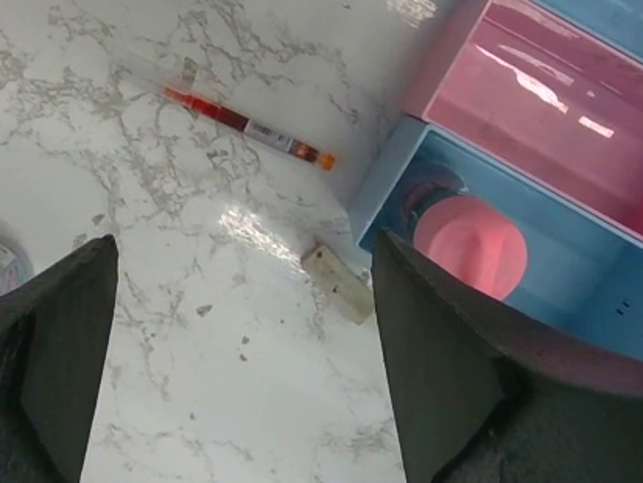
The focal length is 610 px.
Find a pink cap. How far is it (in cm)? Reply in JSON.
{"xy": [463, 232], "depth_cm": 25.1}
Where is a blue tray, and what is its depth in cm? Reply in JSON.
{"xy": [601, 287], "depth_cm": 37.1}
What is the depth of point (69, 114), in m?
0.384
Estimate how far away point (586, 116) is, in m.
0.367
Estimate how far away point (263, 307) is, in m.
0.395
